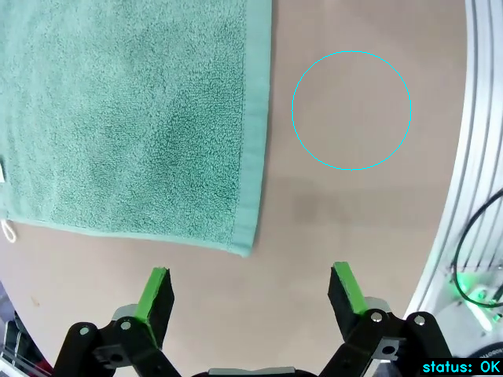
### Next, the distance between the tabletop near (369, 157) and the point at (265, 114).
7.8cm

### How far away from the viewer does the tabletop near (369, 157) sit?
18.6cm

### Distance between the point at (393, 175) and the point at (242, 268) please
14.2cm

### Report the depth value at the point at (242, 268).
23.6cm

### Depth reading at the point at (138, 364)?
7.4cm

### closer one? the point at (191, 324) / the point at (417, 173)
the point at (417, 173)

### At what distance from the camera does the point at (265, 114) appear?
18.6cm

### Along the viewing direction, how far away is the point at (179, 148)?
20.4cm

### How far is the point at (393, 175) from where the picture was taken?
18.7cm

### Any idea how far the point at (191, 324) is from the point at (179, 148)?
18.5cm

